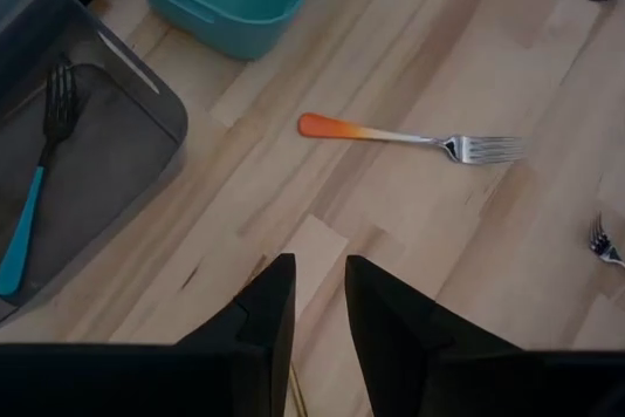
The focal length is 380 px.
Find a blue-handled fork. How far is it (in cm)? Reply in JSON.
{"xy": [61, 98], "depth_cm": 29.6}
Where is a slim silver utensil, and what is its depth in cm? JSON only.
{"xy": [602, 247], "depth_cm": 36.6}
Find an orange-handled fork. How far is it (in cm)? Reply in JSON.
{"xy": [478, 151], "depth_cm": 35.6}
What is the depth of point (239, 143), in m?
0.32
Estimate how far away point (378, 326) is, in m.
0.08
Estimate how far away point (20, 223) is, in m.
0.28
